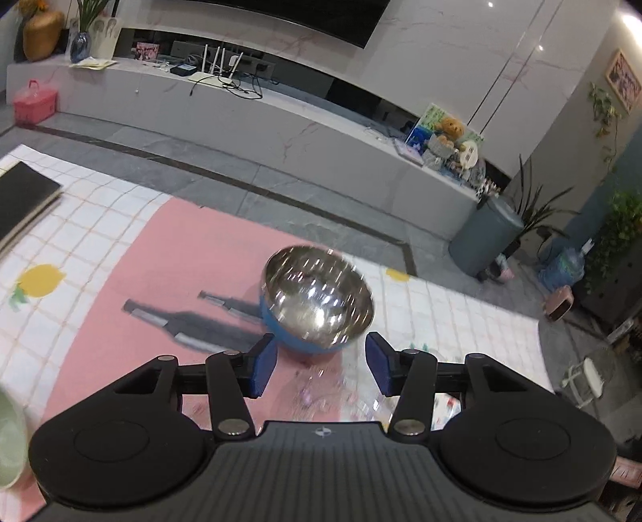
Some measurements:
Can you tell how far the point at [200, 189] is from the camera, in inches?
It's roughly 41.9 inches from the lens.
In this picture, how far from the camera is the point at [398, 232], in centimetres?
143.1 centimetres or so.
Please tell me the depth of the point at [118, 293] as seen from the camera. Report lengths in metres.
Depth: 0.278 metres.
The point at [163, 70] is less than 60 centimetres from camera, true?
no
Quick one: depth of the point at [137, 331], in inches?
It's 10.4 inches away.
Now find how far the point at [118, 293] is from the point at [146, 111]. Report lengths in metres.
It comes to 1.311 metres.
